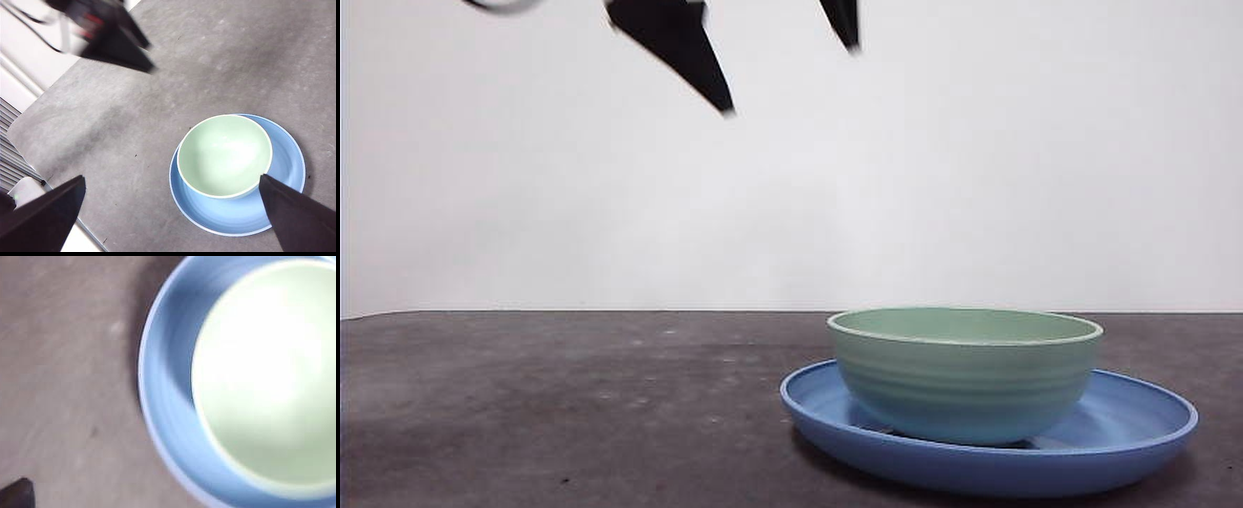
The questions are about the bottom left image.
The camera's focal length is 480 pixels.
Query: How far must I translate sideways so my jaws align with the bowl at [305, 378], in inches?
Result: right by 2.5 in
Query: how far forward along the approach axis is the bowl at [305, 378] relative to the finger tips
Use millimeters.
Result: 208 mm
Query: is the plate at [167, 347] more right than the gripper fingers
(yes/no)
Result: no
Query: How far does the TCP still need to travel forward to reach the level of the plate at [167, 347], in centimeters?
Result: 18.6 cm
